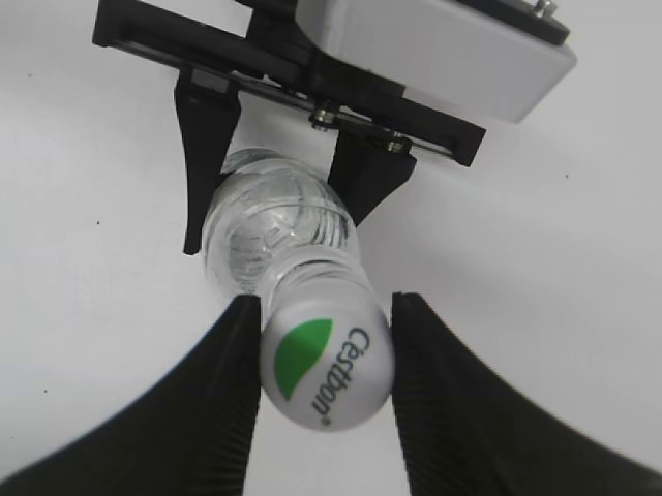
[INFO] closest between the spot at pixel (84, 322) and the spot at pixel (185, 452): the spot at pixel (185, 452)
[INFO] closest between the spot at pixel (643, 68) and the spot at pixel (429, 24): the spot at pixel (429, 24)
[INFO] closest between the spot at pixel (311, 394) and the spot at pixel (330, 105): the spot at pixel (311, 394)
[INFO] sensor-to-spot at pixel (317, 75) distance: 6 in
